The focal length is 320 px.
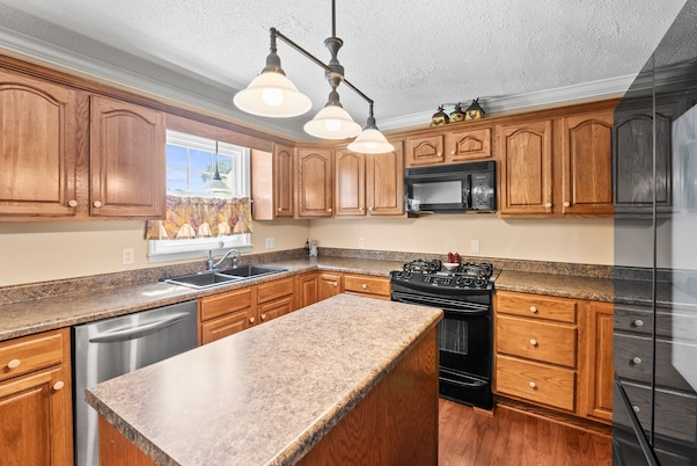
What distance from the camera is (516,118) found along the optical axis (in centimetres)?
254

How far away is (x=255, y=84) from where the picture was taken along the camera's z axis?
112cm

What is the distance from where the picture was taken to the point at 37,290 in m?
2.02

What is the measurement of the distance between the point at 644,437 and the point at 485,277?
4.89ft

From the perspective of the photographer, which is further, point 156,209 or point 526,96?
point 526,96

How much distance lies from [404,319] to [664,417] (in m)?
0.83

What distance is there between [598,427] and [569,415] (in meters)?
0.16

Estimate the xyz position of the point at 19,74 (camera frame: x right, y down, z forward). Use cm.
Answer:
(-170, -82, 171)

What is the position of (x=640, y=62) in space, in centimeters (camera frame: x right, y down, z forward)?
(199, -116, 212)

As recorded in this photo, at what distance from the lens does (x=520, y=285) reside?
2.29 m

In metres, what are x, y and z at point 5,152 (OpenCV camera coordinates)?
(-1.73, -0.41, 1.68)

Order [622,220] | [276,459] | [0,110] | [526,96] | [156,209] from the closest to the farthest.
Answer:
[276,459] → [622,220] → [0,110] → [156,209] → [526,96]

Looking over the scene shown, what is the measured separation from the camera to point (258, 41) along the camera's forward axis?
79.3 inches

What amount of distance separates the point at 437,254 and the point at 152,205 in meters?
2.49

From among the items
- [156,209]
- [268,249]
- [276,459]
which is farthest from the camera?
[268,249]

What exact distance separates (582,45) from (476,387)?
243 centimetres

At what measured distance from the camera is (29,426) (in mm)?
1535

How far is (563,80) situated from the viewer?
8.12 ft

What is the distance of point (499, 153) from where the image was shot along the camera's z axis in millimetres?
2626

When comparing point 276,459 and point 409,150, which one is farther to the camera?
point 409,150

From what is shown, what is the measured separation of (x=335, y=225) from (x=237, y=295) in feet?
5.55

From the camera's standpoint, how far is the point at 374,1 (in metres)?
1.62

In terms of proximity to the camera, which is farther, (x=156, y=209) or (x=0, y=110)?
(x=156, y=209)
